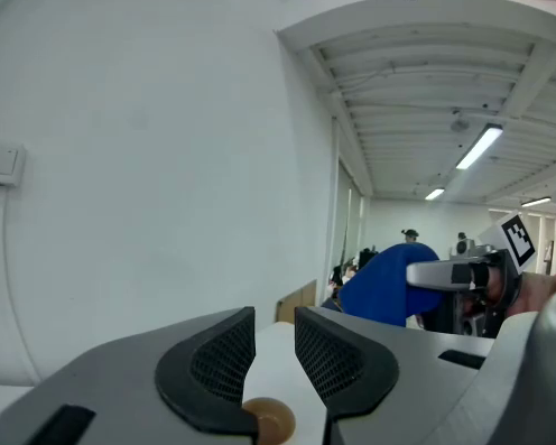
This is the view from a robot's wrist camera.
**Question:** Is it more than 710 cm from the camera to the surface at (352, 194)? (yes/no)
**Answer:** no

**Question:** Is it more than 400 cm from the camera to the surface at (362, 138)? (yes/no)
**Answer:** no

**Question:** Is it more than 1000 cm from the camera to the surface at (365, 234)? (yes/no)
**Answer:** no

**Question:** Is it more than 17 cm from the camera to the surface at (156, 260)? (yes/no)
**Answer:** yes

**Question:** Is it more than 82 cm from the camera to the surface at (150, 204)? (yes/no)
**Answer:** no

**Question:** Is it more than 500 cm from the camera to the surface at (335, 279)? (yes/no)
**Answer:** no

